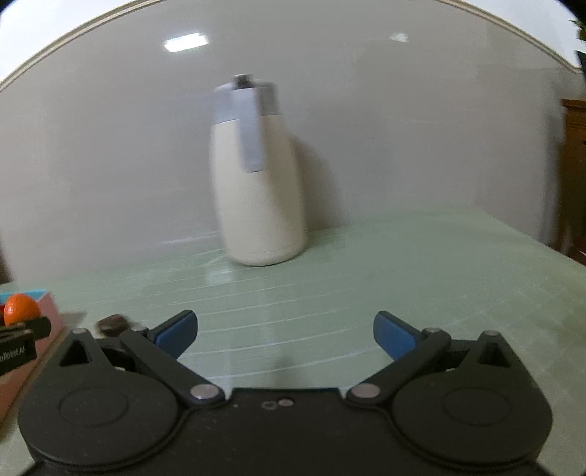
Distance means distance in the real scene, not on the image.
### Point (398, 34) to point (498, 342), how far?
Approx. 58.3 cm

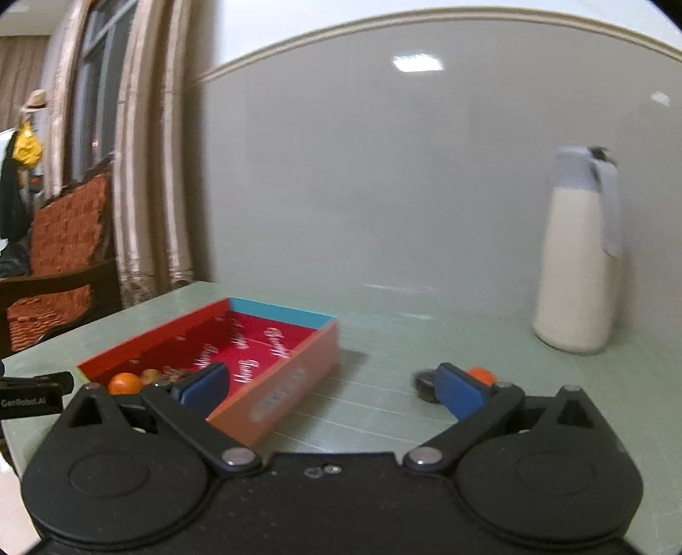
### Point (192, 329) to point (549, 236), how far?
Approx. 46.3 cm

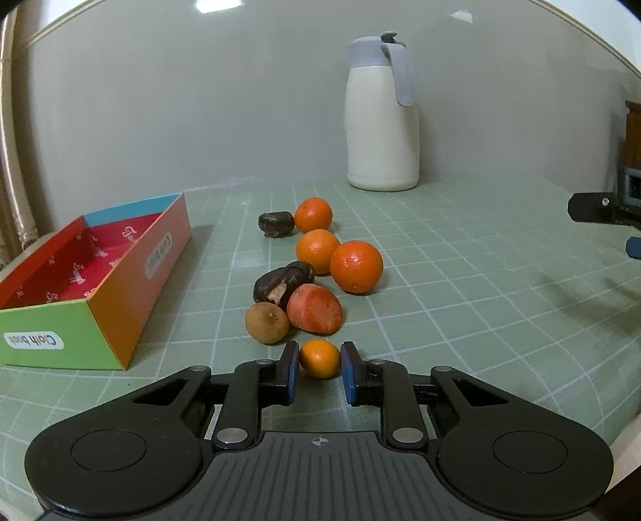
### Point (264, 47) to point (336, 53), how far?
Approx. 13.5 cm

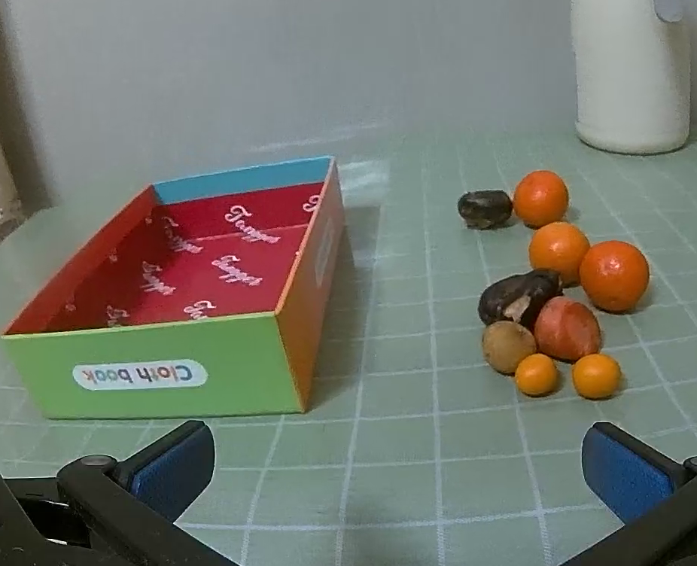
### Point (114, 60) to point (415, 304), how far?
Approx. 55.6 cm

